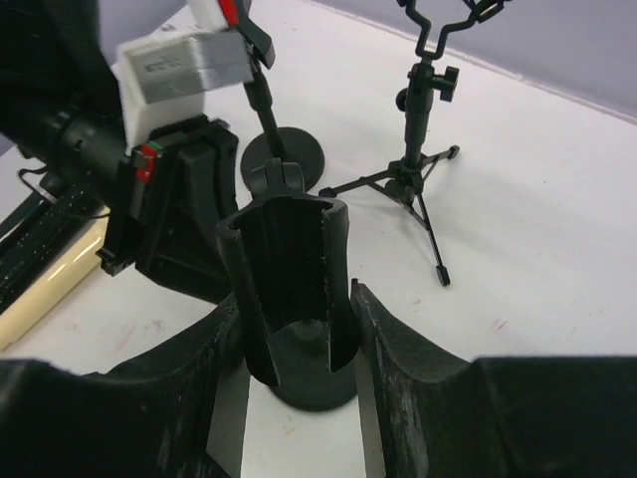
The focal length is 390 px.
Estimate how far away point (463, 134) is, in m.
0.503
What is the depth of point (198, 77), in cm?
17.2
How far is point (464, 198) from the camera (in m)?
0.463
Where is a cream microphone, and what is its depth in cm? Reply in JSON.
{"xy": [78, 261], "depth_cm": 45.5}
